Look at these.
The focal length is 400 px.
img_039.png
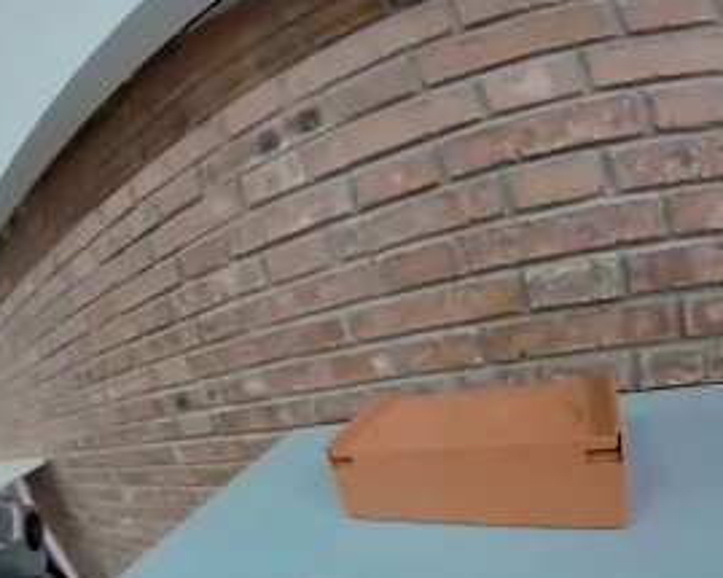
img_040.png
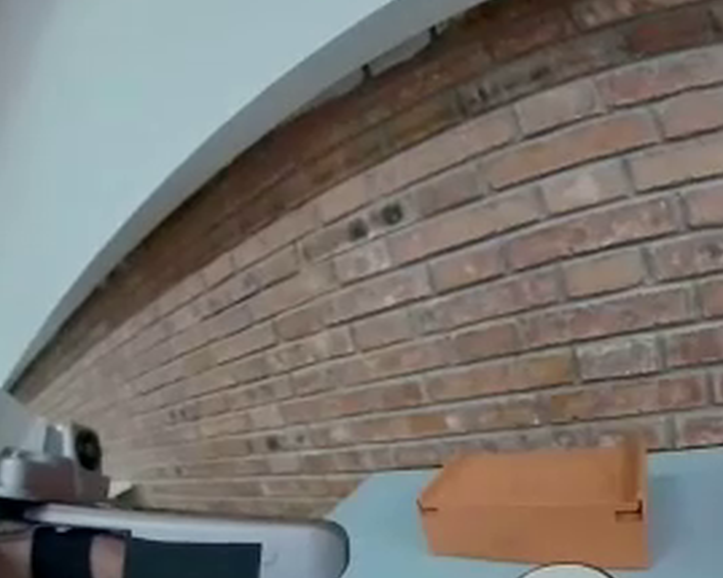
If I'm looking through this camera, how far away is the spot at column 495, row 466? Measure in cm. 44.7 cm
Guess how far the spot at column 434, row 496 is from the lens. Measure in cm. 41.2 cm
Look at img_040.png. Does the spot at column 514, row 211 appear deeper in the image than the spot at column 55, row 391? nope
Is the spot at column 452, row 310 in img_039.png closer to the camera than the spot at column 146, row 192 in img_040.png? yep
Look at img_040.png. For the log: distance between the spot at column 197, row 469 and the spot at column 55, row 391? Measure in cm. 123.8 cm
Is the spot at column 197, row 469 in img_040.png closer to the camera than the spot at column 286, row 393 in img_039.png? nope
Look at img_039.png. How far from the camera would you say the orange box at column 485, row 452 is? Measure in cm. 26.2 cm
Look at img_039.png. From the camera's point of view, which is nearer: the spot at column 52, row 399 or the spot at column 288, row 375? the spot at column 288, row 375
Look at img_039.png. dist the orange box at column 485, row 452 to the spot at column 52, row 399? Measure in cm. 131.1 cm
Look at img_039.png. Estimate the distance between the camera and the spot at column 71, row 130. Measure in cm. 70.8 cm
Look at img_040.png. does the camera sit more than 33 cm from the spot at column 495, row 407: yep
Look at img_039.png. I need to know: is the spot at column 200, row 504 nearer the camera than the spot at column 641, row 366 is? nope
